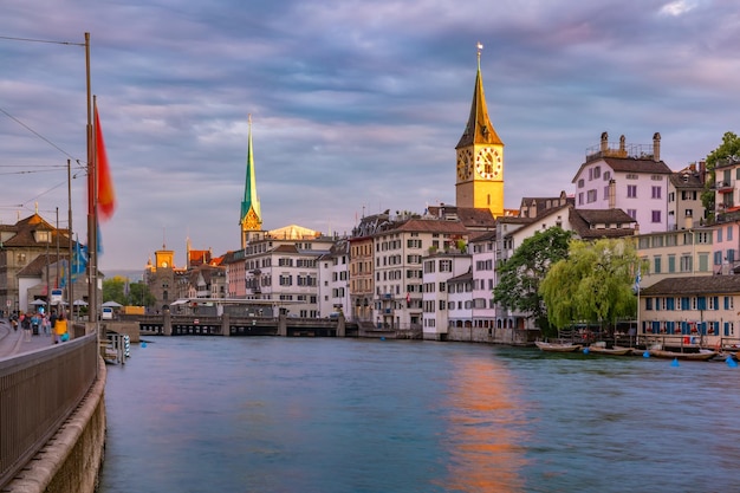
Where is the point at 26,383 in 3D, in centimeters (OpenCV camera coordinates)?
(-444, 177, 1395)

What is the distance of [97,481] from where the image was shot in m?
25.5

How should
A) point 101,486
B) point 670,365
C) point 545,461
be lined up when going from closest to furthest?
point 101,486 → point 545,461 → point 670,365

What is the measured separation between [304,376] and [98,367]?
3092 centimetres

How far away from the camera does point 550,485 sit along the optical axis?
1068 inches

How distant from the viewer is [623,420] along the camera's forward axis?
41000mm

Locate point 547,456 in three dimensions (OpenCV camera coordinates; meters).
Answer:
(5.21, 6.17, 31.59)

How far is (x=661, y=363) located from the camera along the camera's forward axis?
74375 mm

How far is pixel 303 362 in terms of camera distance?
78812 mm

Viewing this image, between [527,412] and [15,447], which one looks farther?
[527,412]

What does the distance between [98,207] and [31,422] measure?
18851mm

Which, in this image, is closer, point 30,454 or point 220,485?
point 30,454

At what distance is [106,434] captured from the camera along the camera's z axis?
34.8m

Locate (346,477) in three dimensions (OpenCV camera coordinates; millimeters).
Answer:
(-607, 6069, 28391)

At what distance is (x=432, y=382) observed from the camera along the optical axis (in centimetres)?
5881

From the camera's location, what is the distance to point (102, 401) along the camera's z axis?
28.7m

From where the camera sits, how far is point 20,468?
12.9 m

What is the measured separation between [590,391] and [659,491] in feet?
85.6

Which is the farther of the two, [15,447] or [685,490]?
[685,490]

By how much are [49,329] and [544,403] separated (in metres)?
39.5

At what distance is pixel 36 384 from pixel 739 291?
71.7 m

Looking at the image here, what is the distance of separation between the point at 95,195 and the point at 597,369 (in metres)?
43.7

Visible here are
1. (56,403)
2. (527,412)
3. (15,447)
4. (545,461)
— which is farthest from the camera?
(527,412)
